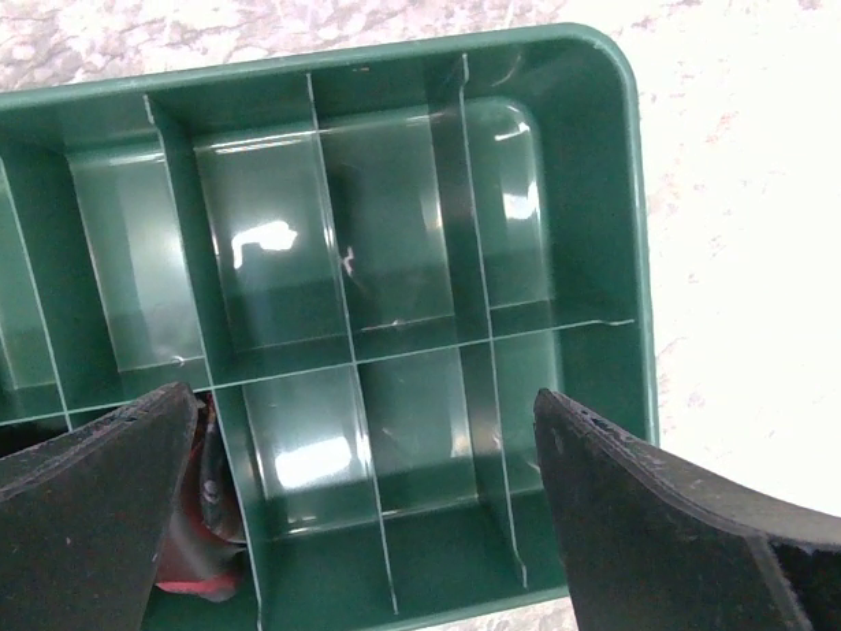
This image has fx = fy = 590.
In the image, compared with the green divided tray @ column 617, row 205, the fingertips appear lower.
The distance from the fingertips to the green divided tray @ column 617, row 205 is 15.6cm.
